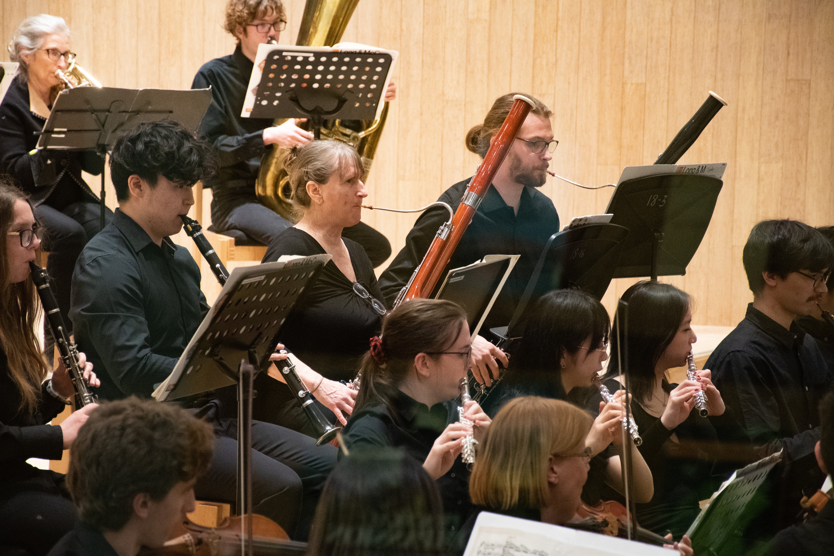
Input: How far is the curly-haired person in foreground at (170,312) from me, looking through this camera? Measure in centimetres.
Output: 347.6
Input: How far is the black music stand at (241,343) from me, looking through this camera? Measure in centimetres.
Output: 303.2
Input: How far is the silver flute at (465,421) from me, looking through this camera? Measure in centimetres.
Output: 301.4
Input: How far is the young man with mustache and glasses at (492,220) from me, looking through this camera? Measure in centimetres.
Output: 418.3
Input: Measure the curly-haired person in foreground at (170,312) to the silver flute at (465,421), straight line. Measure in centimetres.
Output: 93.2
